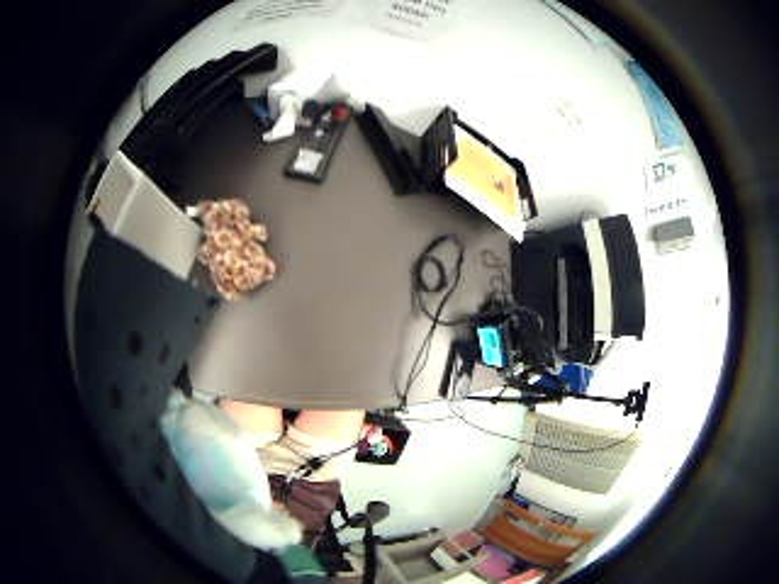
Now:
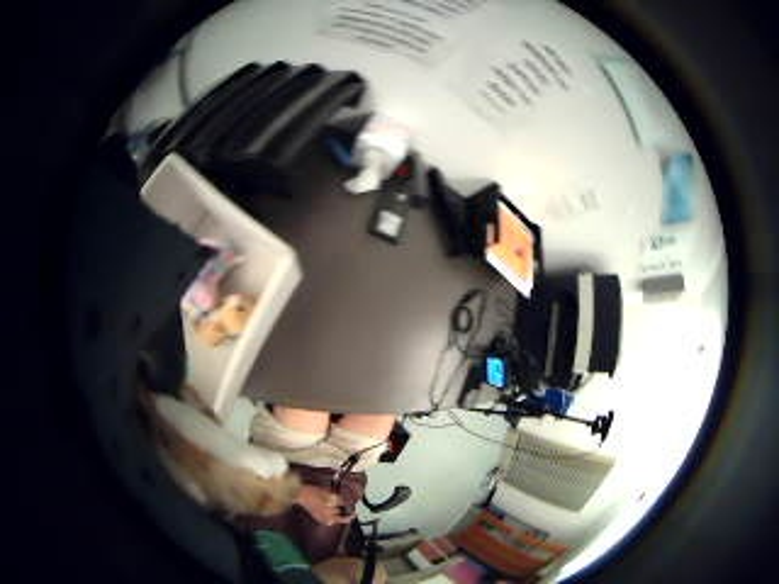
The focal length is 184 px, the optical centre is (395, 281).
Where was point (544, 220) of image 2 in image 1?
[523, 153]
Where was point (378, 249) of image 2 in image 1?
[300, 194]
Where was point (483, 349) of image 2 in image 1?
[470, 316]
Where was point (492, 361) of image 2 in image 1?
[484, 331]
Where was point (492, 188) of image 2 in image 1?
[445, 112]
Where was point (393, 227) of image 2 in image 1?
[311, 163]
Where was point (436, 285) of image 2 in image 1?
[383, 230]
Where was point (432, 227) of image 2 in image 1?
[371, 164]
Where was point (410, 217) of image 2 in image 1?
[337, 153]
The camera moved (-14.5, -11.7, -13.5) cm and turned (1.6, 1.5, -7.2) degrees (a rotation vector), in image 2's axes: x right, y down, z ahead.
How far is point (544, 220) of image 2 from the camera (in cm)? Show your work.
In image 1: (523, 153)
Lens distortion: too large to triangulate
Depth by eye ~ 61.6 cm
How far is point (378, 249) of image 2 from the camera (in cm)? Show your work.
In image 1: (300, 194)
Lens distortion: too large to triangulate
Depth by eye ~ 46.3 cm
